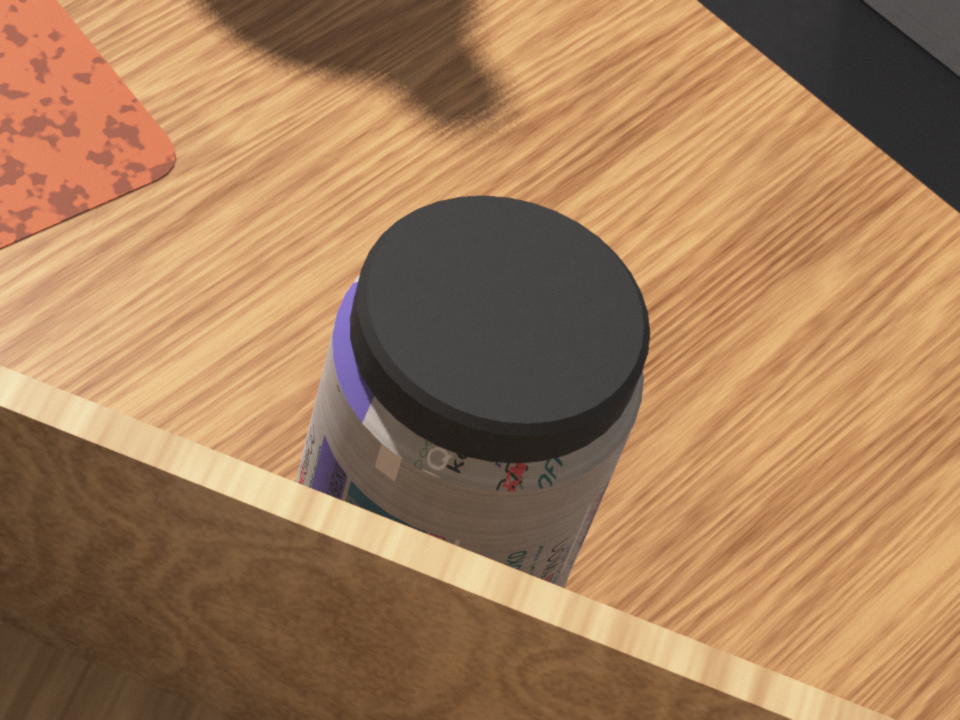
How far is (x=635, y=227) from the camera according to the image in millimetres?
781

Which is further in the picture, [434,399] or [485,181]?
[485,181]

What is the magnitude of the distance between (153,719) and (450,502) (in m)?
0.095

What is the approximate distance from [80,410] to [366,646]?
0.230 feet

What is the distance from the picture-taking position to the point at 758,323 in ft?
2.519

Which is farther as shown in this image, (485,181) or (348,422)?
(485,181)

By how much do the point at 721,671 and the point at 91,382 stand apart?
0.307m

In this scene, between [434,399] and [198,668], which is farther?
[434,399]

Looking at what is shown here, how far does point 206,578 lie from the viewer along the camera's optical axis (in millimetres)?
472

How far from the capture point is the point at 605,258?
1.913 feet

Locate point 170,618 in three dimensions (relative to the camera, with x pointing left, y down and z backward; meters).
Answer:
(0.060, 0.050, -0.487)

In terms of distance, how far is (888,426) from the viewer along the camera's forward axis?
2.474 feet

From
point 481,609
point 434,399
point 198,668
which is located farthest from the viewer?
point 434,399

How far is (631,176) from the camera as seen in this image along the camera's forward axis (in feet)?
2.602

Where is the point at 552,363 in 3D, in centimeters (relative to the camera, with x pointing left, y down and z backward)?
(-1.6, 0.1, -56.2)

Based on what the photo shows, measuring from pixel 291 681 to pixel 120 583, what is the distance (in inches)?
1.52

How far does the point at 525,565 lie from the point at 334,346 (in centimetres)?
7.1

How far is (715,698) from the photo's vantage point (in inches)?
17.58

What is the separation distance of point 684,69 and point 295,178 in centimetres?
14.3

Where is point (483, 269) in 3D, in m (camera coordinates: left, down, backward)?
(-0.001, -0.021, -0.574)

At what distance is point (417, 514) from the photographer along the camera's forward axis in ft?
1.889

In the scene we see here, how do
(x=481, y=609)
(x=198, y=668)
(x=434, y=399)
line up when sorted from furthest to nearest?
1. (x=434, y=399)
2. (x=198, y=668)
3. (x=481, y=609)

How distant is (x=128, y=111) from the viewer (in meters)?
0.768
